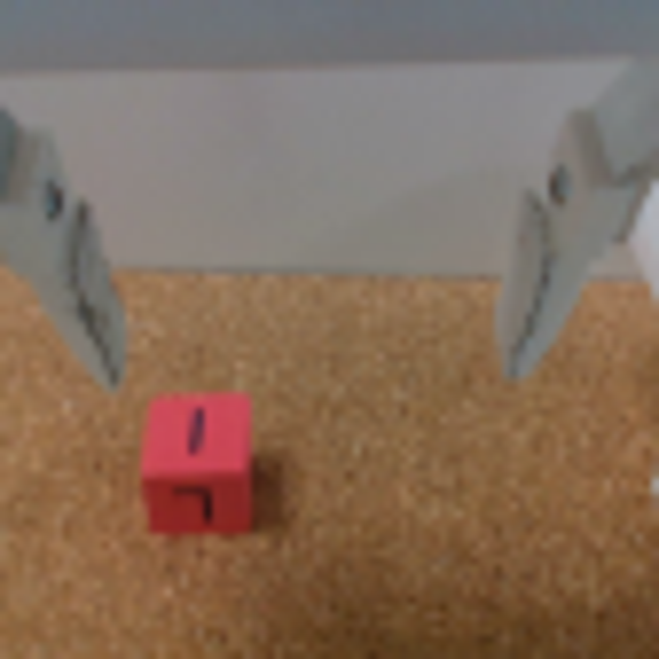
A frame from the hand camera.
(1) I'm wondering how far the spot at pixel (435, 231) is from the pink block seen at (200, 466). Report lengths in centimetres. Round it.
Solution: 17 centimeters
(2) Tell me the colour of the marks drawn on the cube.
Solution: The marks on the cube are black or very dark.
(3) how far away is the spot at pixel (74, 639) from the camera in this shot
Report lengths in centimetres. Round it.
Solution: 26 centimeters
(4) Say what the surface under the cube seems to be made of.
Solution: Cork
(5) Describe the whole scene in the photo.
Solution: Two grey gripper jaws reach in from the left and right over a speckled brown surface. A small cube with dark marks on its faces sits on the surface towards the lower left. Behind it is a plain, pale grey area with a bluish-grey band along the top.
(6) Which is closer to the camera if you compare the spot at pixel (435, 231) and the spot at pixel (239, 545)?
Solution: the spot at pixel (239, 545)
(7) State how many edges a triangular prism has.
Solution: Nine edges
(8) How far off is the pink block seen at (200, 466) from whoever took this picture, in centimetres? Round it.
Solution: 27 centimeters
